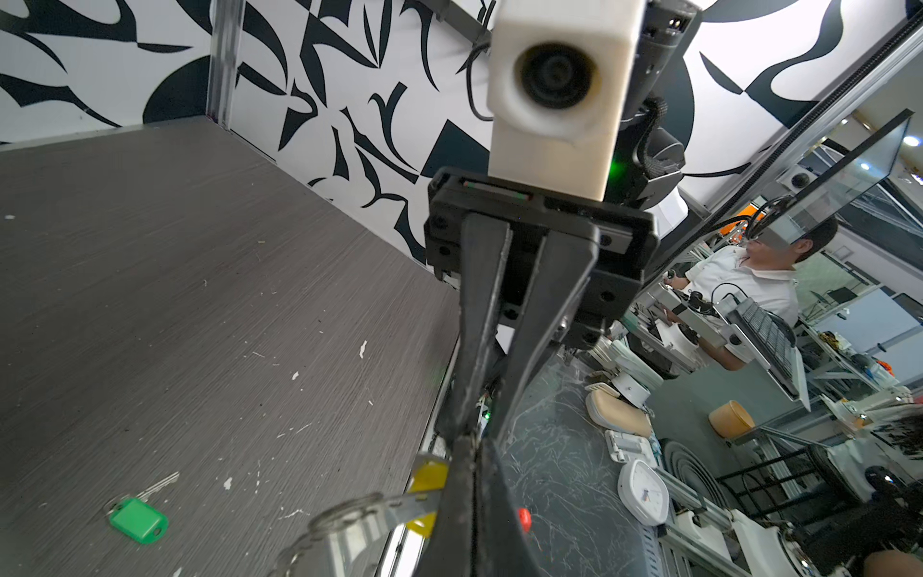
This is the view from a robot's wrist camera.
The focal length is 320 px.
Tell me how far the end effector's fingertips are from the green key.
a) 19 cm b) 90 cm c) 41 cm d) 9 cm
c
